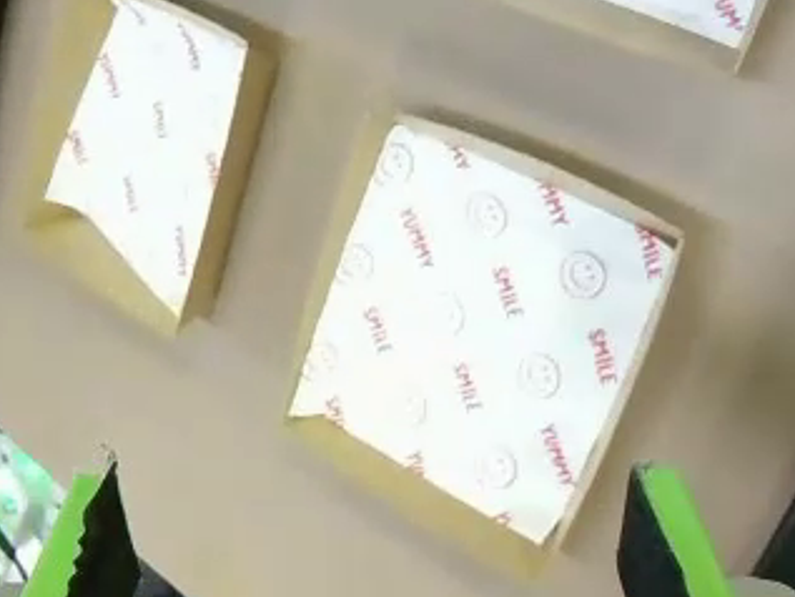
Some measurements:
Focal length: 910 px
Estimate the camera's range to the paper-lined box at x=492, y=334. Answer: 35 centimetres.
Give your best guess for how wide the paper-lined box at x=492, y=334 is. Answer: 13 centimetres.
